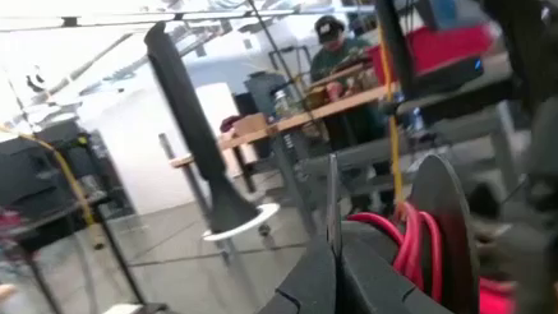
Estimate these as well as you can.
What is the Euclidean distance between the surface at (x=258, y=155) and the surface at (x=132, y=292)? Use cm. About 146.8 centimeters.
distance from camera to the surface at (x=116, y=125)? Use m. About 5.305 meters.
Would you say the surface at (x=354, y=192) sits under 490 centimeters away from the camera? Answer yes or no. Yes.
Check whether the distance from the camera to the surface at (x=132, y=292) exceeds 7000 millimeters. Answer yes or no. No.
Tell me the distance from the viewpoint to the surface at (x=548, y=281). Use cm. About 18.2 centimeters.
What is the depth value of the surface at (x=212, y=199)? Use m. About 1.976 meters.
